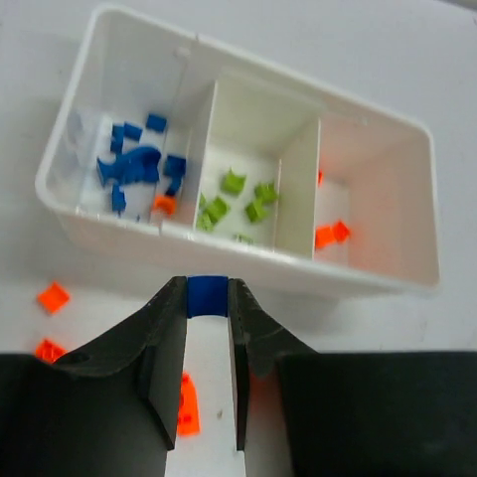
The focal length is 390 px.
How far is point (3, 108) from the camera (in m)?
0.29
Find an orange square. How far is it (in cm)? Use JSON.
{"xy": [55, 297], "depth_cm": 26.2}
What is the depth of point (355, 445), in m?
0.03
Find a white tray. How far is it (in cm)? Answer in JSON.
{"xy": [242, 113], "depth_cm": 31.1}
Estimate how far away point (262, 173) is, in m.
0.35
